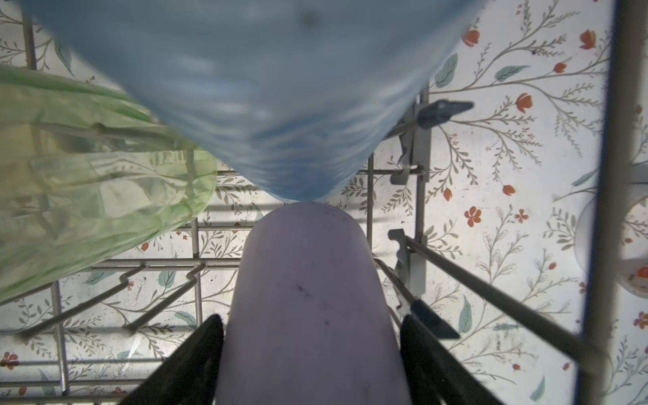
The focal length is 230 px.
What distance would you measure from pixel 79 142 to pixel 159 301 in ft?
0.616

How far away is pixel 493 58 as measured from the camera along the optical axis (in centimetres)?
20.1

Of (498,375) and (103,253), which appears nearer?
(103,253)

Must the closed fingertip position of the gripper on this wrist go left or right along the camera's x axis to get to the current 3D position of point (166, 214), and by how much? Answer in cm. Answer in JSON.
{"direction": "left", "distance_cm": 7.6}

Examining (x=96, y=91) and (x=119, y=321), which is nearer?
(x=96, y=91)

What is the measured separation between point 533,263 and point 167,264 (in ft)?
1.123

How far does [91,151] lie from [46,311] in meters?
0.246

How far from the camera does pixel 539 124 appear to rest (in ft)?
0.676

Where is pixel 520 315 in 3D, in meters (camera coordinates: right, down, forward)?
(0.059, 0.031, 0.064)

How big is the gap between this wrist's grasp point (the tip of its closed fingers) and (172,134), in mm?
114

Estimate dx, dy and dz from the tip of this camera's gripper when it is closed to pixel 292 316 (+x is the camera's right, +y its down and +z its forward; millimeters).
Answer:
(-5, -16, -23)

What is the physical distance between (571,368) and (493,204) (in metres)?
0.173

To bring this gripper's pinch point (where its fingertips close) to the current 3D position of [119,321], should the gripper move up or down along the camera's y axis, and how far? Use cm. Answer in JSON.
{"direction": "down", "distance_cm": 5.9}

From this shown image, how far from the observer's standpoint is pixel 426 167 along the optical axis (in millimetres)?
124

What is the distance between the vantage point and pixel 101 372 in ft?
0.705

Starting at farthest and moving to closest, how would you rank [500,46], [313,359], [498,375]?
1. [498,375]
2. [500,46]
3. [313,359]

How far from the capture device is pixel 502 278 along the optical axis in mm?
215

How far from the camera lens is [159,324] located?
21.3 centimetres

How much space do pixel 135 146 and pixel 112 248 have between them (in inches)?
1.61

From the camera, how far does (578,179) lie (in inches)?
8.26

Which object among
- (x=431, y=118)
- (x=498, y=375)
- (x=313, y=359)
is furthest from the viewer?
(x=498, y=375)

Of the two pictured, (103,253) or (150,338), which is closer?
(103,253)

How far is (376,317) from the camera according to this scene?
77mm

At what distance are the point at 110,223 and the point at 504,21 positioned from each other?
312 mm

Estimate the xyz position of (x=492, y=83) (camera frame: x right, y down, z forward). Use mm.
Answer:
(162, -96, 203)

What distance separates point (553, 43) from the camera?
0.201 m

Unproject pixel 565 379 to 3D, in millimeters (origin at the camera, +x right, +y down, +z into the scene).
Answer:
(249, 167, 223)
